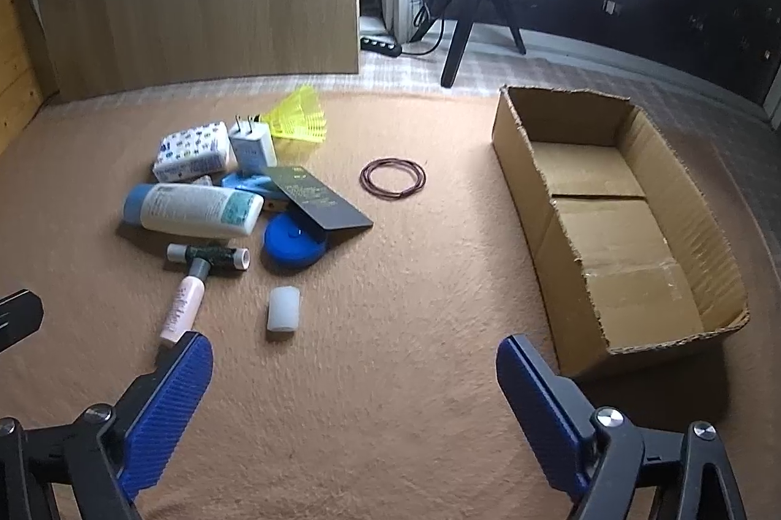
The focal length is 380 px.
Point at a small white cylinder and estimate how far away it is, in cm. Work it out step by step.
Position in the image: (284, 308)
Endpoints: (282, 332), (285, 286)
Apparent size = √((285 - 282)² + (332 - 286)²) = 46 px
True size ≈ 3.2 cm
Distance = focal length · true size / apparent size = 380 · 3.2 / 46 = 26.4 cm
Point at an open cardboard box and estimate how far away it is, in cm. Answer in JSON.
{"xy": [523, 149], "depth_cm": 27.6}
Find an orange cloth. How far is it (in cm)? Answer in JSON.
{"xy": [350, 419], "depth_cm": 21.6}
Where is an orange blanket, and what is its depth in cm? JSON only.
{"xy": [350, 449], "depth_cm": 20.4}
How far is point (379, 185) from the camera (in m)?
0.336
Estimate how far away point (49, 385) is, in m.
0.225
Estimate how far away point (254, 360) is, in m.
0.244
